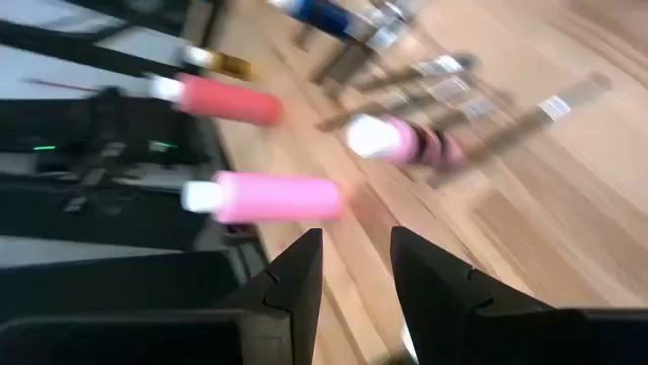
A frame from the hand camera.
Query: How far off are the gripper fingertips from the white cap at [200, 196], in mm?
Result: 221 millimetres.
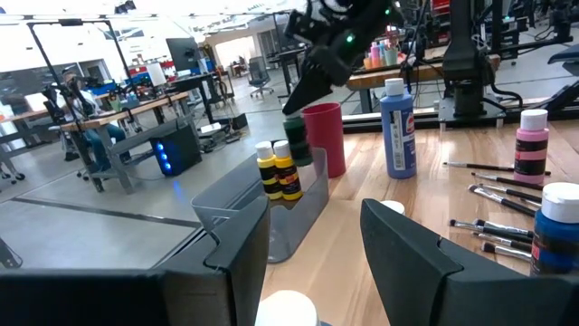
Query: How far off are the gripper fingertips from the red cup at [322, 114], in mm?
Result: 415 millimetres.
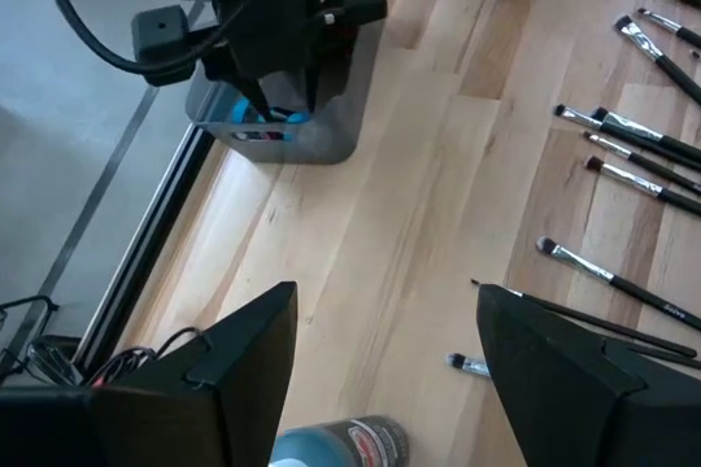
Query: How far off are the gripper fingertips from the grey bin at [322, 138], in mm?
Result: 264 millimetres.
